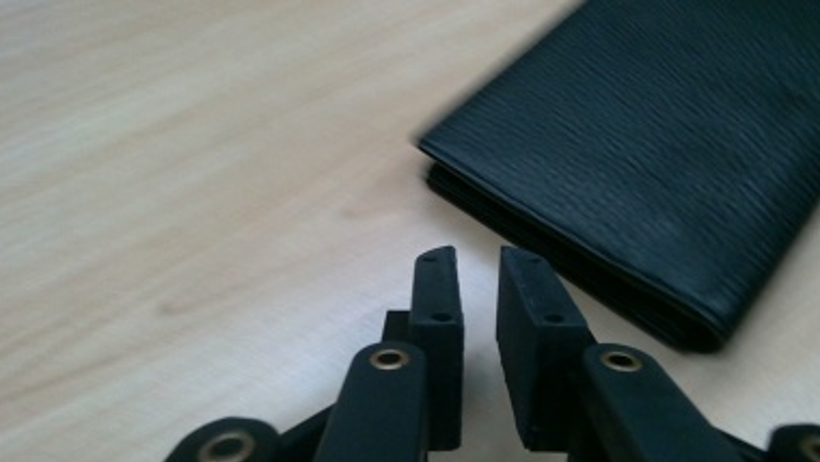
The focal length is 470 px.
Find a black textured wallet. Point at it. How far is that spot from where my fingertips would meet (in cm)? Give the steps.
Where the fingertips would meet: at (471, 290), depth: about 11.4 cm
Black textured wallet: at (641, 152), depth: about 13.5 cm
Ahead = object depth - fingertip depth = 13.5 - 11.4 = 2.1 cm
Right of the fingertips: about 5.1 cm
Down from the fingertips: about -3.9 cm
Distance = sqrt(ahead^2 + right^2 + down^2) = sqrt(2.1^2 + 5.1^2 + (-3.9)^2) = 6.8 cm
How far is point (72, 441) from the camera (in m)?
0.12
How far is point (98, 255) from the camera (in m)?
0.14
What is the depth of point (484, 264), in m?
0.13
